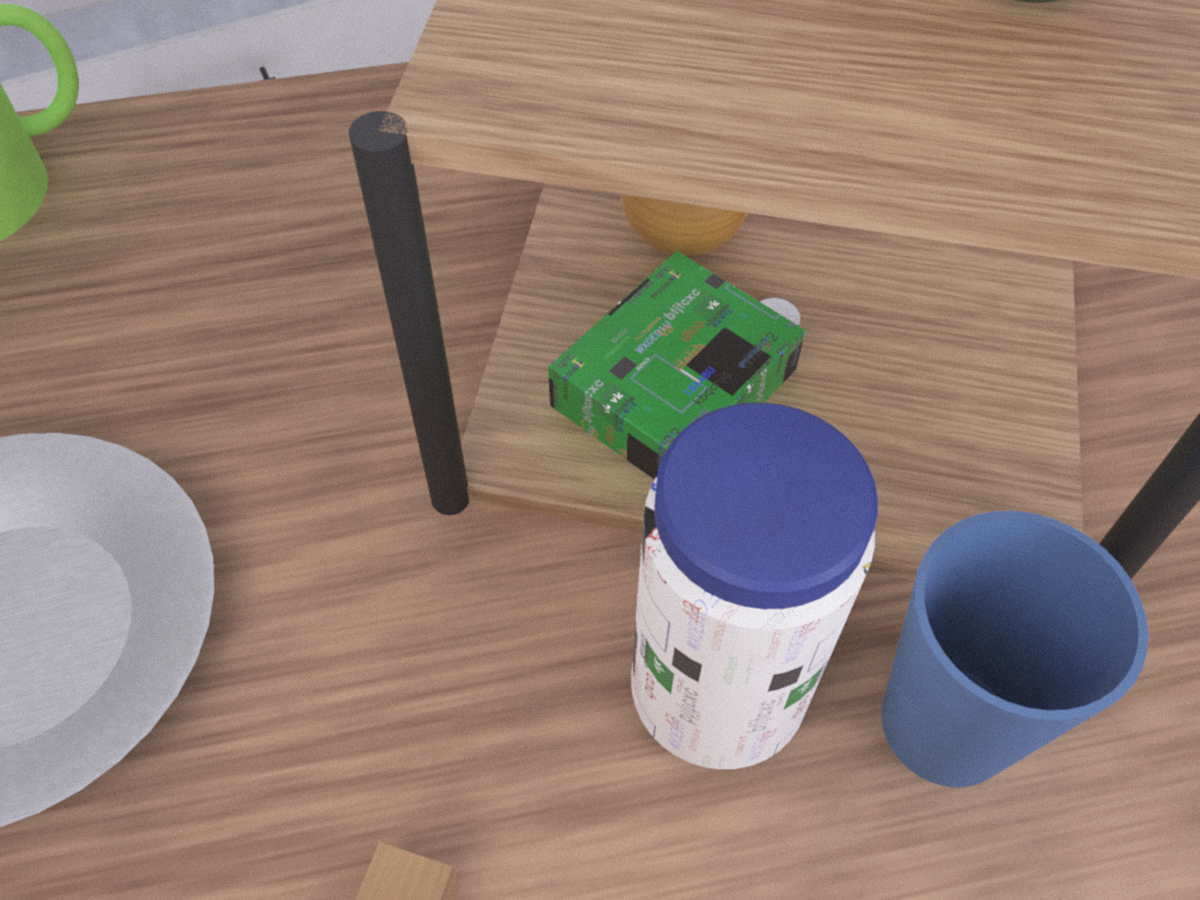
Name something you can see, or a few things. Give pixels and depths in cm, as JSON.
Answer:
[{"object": "box", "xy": [671, 360], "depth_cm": 48.8}, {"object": "cup", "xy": [1012, 641], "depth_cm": 42.3}]

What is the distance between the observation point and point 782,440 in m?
0.334

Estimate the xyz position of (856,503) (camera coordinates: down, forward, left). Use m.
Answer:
(0.015, 0.323, -0.072)

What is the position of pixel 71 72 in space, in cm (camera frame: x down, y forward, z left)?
(-18.9, 57.4, 26.5)

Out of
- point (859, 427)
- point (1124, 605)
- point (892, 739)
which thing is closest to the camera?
point (1124, 605)

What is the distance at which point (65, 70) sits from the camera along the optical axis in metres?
0.572

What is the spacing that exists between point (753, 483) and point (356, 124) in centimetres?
15.3

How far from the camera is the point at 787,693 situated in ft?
1.218

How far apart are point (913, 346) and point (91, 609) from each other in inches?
14.73

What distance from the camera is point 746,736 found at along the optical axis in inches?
15.64

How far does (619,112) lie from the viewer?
332 millimetres

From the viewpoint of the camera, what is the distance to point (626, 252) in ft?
1.845

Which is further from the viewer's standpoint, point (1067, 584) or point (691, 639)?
point (1067, 584)

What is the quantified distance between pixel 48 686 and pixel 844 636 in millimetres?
313

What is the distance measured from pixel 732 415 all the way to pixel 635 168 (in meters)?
0.077

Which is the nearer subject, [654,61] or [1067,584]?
[654,61]

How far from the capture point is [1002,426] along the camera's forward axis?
19.96 inches

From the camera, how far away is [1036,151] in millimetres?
324
